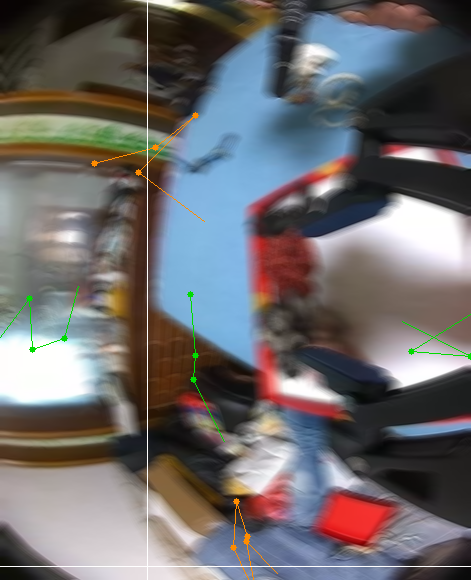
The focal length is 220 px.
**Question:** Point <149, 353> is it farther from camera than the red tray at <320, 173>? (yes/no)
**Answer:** Yes.

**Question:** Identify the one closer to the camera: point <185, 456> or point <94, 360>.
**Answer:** Point <185, 456>.

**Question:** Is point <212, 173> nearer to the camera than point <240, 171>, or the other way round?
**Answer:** Point <240, 171>.

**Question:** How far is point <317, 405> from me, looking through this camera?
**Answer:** Around 21.9 cm.

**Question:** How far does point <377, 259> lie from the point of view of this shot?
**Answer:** Around 19.0 cm.

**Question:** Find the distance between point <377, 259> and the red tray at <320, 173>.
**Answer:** Around 11.6 cm.

